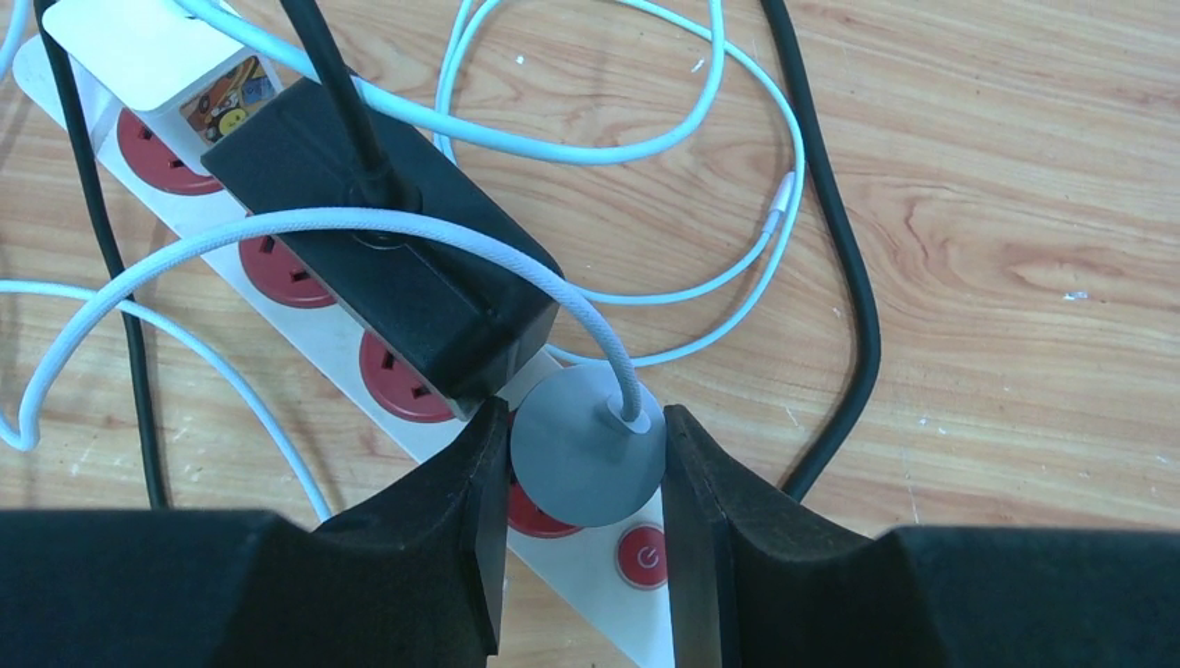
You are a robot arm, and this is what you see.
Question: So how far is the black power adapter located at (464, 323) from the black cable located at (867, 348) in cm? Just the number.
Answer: 13.4

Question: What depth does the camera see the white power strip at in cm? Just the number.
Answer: 16.3

